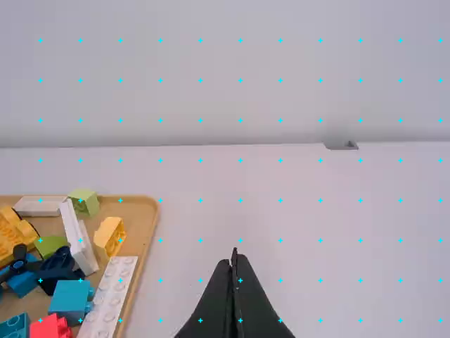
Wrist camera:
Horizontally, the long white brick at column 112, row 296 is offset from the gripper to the left.
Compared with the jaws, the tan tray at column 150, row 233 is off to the left.
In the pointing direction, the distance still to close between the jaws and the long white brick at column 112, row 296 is 4.7 inches.
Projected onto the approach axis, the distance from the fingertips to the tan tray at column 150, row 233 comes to 8.1 inches.
